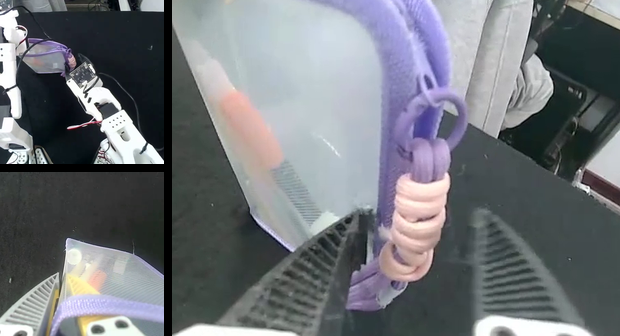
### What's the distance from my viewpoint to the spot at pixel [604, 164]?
151.2 centimeters

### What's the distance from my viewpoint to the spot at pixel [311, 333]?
8.3 centimeters

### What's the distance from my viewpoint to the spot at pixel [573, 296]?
29.1 centimeters

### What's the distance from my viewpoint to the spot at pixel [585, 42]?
126.4 centimeters

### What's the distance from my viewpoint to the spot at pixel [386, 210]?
13.5 centimeters

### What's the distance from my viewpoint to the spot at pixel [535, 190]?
36.0 centimeters

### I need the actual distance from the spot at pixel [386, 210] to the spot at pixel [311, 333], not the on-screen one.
5.7 centimeters

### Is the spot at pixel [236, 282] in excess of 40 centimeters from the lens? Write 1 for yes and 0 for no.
0

